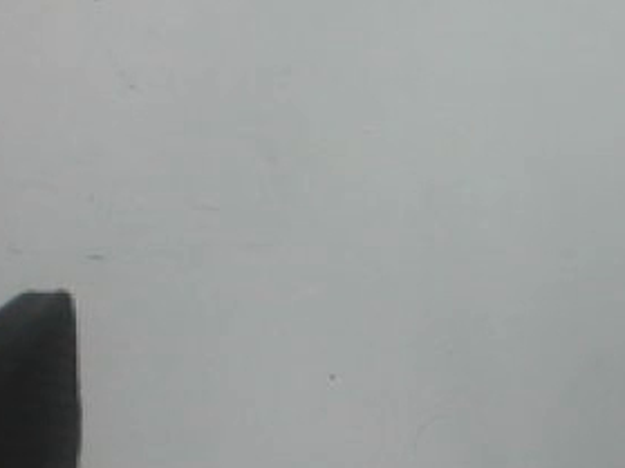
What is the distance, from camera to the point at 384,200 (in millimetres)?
432

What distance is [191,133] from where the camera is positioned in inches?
17.72

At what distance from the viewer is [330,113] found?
455mm

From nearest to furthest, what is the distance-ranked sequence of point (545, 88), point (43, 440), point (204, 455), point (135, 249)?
1. point (43, 440)
2. point (204, 455)
3. point (135, 249)
4. point (545, 88)

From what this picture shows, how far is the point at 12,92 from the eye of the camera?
46.2 centimetres

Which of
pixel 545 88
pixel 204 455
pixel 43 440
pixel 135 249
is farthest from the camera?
pixel 545 88

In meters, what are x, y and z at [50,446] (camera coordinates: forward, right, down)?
(0.115, -0.025, 0.020)

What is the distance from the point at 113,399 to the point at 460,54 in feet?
0.656

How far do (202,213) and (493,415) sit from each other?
0.131 m

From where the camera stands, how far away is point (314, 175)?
438mm

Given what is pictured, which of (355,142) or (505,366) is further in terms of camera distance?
(355,142)

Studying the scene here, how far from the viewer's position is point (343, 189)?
434 mm

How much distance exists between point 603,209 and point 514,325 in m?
0.064

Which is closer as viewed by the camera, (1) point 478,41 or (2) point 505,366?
(2) point 505,366

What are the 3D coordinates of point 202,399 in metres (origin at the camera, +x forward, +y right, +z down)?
(0.391, -0.036, 0.054)

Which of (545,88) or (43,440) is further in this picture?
(545,88)

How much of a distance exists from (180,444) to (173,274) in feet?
0.208

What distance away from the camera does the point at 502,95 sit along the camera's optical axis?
460 mm

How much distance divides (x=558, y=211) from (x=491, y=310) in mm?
52

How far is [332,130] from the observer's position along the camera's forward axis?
45.0 centimetres

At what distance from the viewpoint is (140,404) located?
390mm

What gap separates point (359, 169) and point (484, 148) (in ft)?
0.169

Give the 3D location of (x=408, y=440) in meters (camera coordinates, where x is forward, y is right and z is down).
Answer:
(0.381, 0.032, 0.067)
